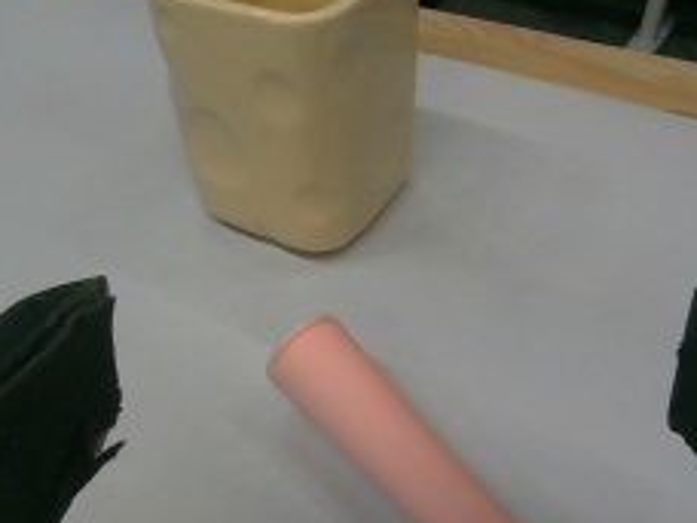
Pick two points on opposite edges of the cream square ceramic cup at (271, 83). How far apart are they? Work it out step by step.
True span: about 9.8 cm
Endpoints: (169, 80), (413, 89)
Span in the image = sqrt((413 - 169)^2 + (89 - 80)^2) = 244 px
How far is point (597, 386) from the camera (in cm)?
23.6
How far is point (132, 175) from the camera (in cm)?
34.0
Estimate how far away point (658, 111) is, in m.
0.35
